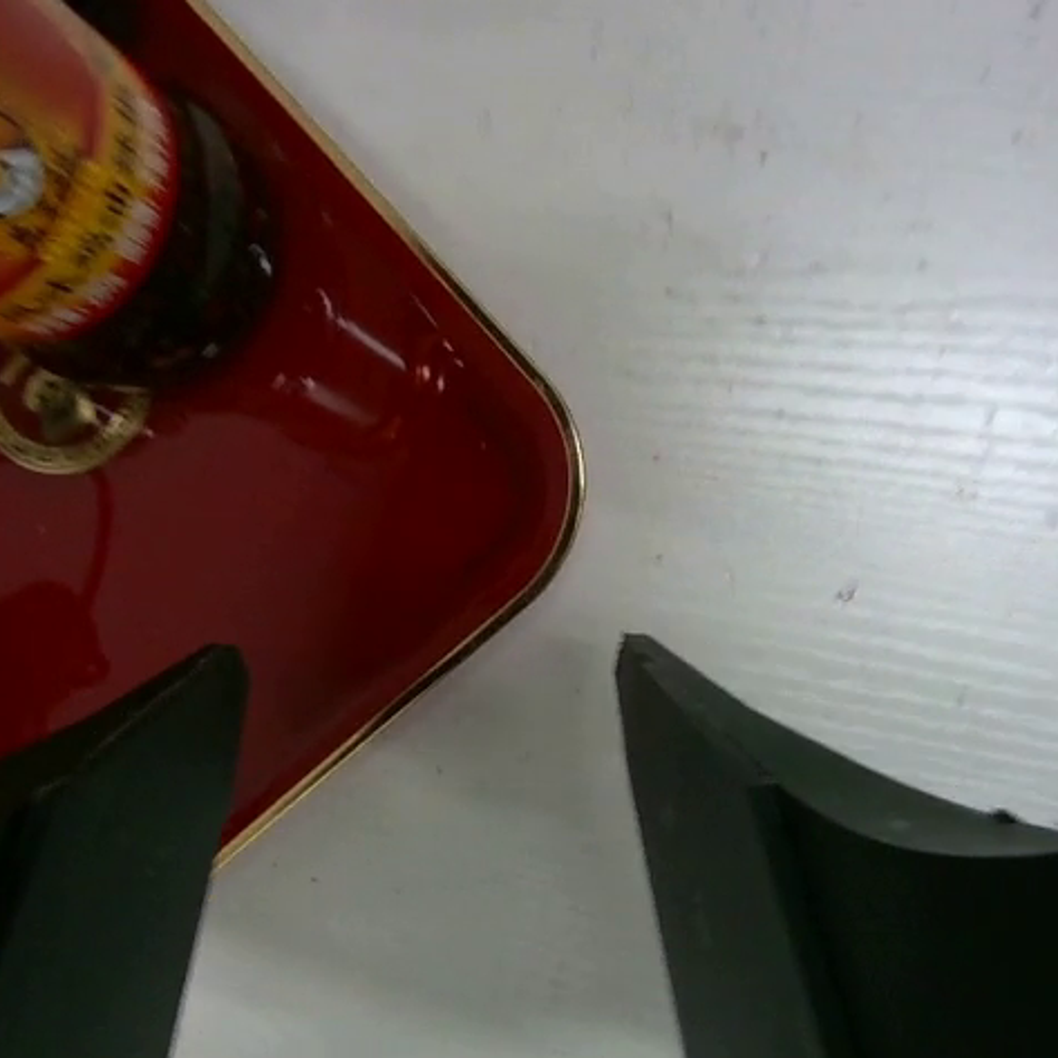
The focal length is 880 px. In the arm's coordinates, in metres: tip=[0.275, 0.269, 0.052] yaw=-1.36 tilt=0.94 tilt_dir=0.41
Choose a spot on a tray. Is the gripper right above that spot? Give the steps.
Tray: pixel (347, 504)
Going straight down, the gripper lands at: (478, 644)
Offset right in the picture ≈ -0.029 m
Offset up in the picture ≈ 0.030 m
Picture right, in the arm's axes = (cos(yaw), sin(yaw)) = (cos(-1.36), sin(-1.36)) = (0.209, -0.978)
Picture up, in the arm's axes = (-sin(yaw), cos(yaw)) = (0.978, 0.209)
Move = offset right · picture right + offset up · picture up = -0.029 · (0.209, -0.978) + 0.030 · (0.978, 0.209) = (0.023, 0.035) m
Target = tip + move = (0.275, 0.269) + (0.023, 0.035) = (0.298, 0.304) m
Distance to move = √(0.023² + 0.035²) = 0.042 m
Lined up (within 0.02 m)? 0.042 ≥ 0.02, so no
